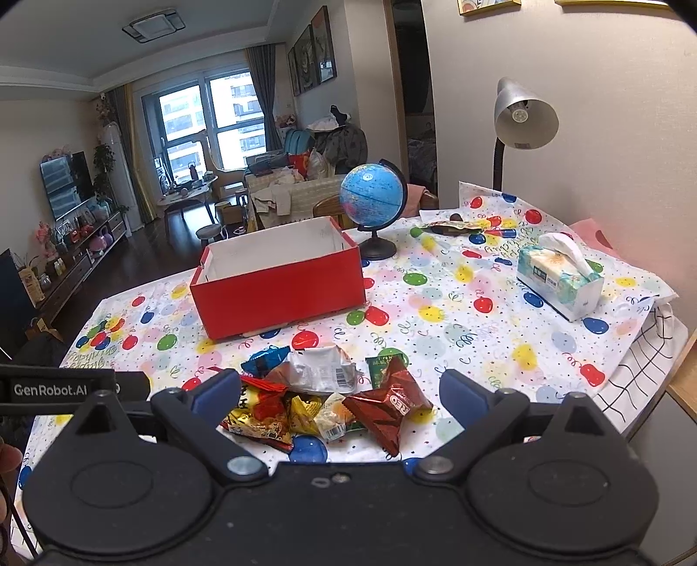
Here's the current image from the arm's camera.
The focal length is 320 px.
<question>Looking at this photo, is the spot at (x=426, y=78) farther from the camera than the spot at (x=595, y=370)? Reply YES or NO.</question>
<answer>YES</answer>
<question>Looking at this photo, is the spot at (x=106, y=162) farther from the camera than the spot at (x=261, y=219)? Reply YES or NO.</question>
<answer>YES</answer>
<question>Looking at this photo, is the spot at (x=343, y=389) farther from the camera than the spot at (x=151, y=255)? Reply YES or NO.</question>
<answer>NO</answer>
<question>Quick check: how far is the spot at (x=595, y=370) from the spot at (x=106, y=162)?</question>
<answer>about 5.08 m</answer>
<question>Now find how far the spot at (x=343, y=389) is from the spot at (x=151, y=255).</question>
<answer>about 3.45 m</answer>
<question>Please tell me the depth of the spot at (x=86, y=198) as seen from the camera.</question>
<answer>about 3.08 m</answer>
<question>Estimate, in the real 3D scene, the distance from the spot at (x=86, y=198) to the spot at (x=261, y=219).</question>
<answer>about 3.00 m</answer>
